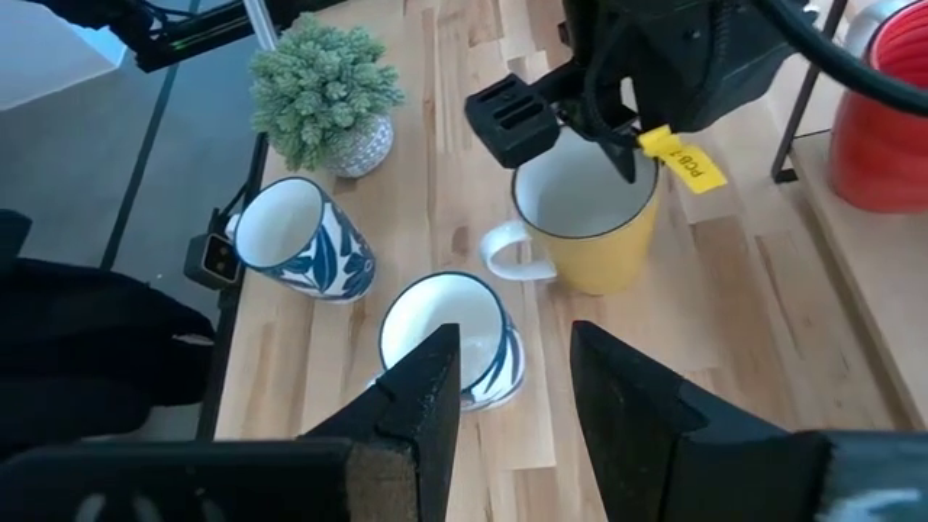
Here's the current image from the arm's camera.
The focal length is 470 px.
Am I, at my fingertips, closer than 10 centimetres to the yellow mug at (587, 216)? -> No
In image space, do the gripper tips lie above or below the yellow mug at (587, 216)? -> Below
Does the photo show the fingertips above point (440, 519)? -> Yes
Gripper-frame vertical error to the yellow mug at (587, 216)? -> Down: 2.7 centimetres
